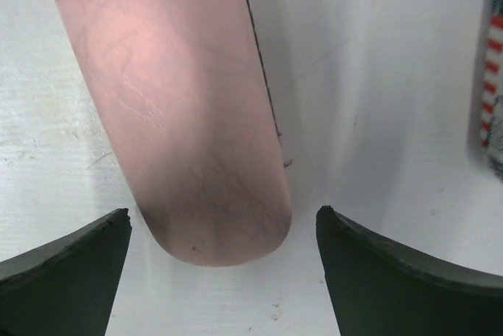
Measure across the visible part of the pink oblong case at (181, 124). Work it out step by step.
Physical size ~ 6.3 cm
Edge pixels: (110, 140), (269, 105)
Size in pixels = sqrt((269 - 110)**2 + (140 - 105)**2) = 163 px
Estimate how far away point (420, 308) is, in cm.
6.9
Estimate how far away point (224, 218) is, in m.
0.129
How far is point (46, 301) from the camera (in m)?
0.079
